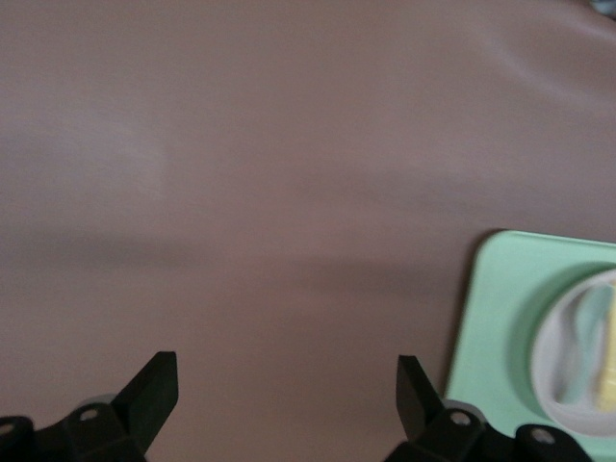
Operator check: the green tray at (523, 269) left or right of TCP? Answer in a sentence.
Pretty sure it's right.
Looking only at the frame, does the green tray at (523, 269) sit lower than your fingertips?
No.
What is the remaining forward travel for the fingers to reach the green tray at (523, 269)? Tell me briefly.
Approximately 23.2 centimetres.
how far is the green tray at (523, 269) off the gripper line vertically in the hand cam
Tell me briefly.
0.5 centimetres up in the tool frame.
